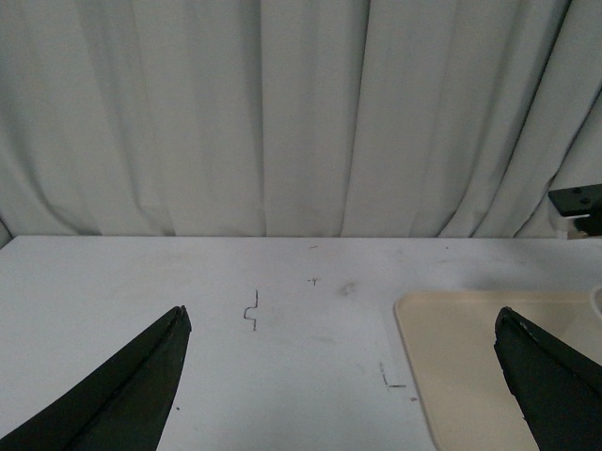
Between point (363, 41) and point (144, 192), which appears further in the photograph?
point (144, 192)

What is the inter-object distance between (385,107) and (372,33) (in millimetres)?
87

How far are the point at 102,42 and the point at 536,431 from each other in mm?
514

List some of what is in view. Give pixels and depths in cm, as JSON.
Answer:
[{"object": "white table", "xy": [142, 272], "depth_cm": 52.3}]

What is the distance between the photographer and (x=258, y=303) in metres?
0.47

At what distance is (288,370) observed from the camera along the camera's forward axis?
0.39 meters

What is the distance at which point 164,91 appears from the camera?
0.45m

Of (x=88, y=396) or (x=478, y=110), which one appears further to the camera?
(x=478, y=110)

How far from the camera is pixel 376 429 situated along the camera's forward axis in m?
0.33

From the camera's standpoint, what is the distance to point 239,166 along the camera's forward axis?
0.51m

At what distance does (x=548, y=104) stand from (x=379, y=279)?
1.003 ft

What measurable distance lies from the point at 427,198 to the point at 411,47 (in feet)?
0.72

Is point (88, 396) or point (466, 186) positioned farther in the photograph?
point (466, 186)

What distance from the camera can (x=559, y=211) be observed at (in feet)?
1.06

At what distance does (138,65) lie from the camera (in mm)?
439

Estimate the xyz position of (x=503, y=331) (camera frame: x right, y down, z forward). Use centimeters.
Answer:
(5.3, 2.6, 9.7)

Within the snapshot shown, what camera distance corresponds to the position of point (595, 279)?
52.5cm

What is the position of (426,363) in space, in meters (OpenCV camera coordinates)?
(0.132, 0.139, 0.393)
